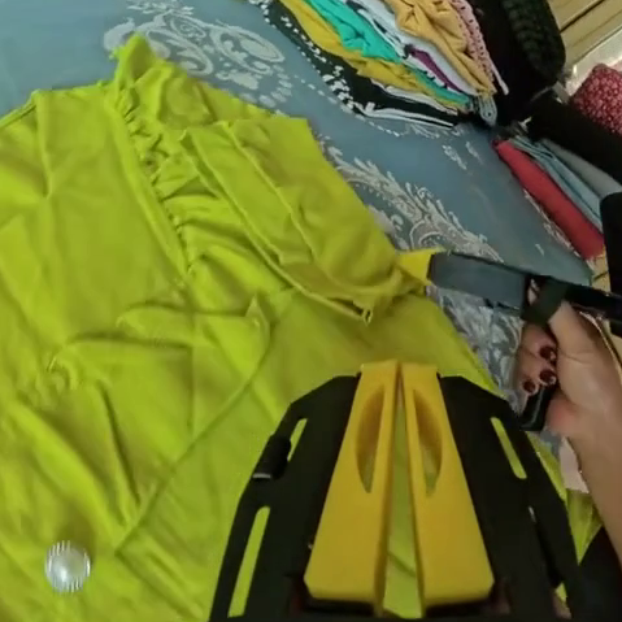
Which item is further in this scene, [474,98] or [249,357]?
[474,98]

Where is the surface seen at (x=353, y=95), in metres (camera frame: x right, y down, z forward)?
(0.057, -0.384, 0.600)

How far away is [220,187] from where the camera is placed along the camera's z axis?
0.340 m

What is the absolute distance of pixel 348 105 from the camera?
603 millimetres

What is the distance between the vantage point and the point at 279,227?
0.352 meters

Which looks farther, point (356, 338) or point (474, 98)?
point (474, 98)

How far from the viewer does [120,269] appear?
0.880ft

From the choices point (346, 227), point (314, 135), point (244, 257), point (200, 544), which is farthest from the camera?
point (314, 135)

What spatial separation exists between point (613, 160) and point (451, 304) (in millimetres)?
859

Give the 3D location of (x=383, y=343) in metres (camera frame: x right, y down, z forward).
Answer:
(0.071, 0.031, 0.352)

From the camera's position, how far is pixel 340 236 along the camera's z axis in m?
0.379

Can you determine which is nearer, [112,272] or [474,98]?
[112,272]

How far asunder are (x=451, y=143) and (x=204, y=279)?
0.726 m

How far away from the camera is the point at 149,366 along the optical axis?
24.6 centimetres

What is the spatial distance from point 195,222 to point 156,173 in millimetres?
63

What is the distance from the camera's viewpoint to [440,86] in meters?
0.681

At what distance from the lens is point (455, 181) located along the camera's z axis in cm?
66.8

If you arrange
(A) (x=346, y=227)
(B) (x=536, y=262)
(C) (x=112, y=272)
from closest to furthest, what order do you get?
(C) (x=112, y=272) < (A) (x=346, y=227) < (B) (x=536, y=262)

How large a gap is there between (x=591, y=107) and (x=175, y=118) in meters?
1.102

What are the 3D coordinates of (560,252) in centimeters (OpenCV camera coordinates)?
(66.3, -18.9, 84.4)

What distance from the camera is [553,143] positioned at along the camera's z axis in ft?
2.912

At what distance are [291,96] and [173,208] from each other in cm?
32.6

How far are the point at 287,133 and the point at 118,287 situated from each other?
0.288m
